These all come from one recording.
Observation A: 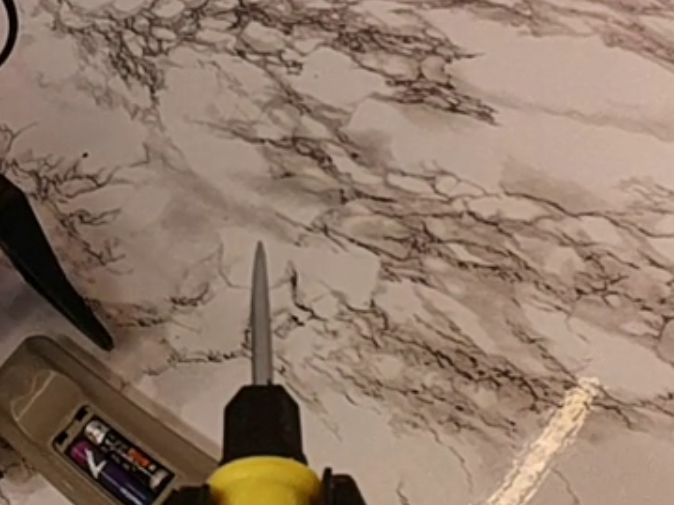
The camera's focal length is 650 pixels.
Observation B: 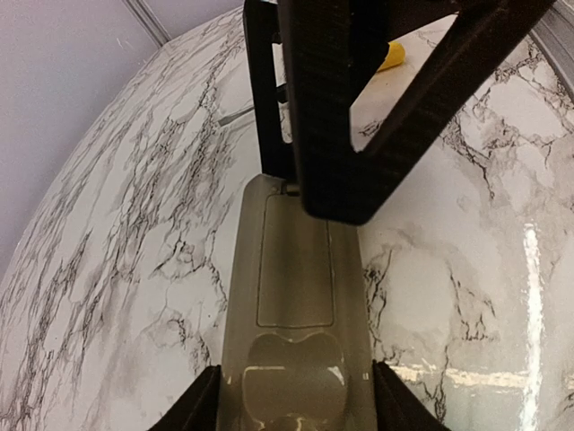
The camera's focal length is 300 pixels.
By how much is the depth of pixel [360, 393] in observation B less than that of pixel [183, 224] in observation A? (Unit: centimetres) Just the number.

24.5

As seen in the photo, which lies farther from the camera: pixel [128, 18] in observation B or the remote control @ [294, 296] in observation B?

pixel [128, 18] in observation B

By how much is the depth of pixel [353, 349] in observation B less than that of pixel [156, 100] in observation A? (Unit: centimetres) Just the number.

29.5

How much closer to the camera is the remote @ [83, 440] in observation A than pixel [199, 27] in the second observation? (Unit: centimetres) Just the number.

33.6

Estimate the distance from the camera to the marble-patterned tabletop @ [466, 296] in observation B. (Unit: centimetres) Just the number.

9.8

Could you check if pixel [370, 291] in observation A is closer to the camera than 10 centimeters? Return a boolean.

False

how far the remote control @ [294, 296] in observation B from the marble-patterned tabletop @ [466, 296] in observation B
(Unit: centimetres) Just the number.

6.5

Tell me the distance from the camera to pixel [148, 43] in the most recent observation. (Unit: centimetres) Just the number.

64.6

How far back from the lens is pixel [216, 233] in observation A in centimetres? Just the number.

31.6

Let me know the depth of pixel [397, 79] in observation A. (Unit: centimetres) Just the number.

36.1

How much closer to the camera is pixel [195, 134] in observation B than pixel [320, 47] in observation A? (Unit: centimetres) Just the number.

13.4

